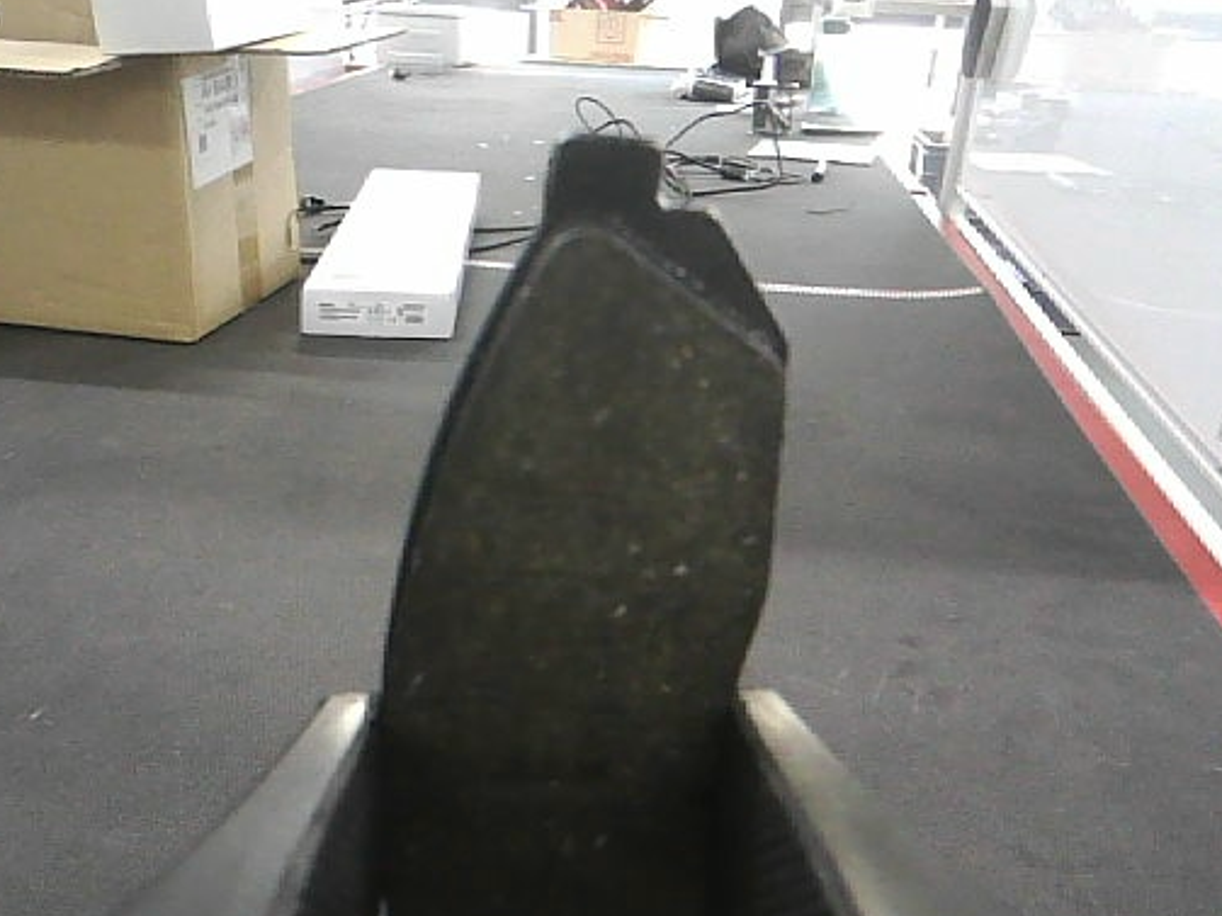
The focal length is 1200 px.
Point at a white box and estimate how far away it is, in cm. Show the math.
Position in the image: (385, 278)
Opposite edges: (326, 250), (464, 257)
Apparent span = sqrt((464 - 326)**2 + (257 - 250)**2) = 138 px
Real span ~ 14.0 cm
Depth = focal length * real span / apparent span = 1200 * 14.0 / 138 = 121.7 cm
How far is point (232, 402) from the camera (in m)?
0.96
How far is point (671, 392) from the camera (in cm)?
11.2
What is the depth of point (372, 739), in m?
0.12
